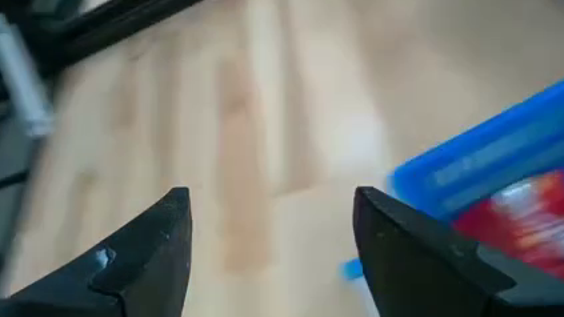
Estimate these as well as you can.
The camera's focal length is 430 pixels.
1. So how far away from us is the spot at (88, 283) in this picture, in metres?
roughly 0.059 metres
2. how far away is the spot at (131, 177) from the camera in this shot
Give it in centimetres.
roughly 38.7 centimetres
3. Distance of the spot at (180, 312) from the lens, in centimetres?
roughly 9.2 centimetres
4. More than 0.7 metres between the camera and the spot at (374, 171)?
no
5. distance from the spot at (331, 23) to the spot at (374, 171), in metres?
roughly 0.155 metres
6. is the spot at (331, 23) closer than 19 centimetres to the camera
no
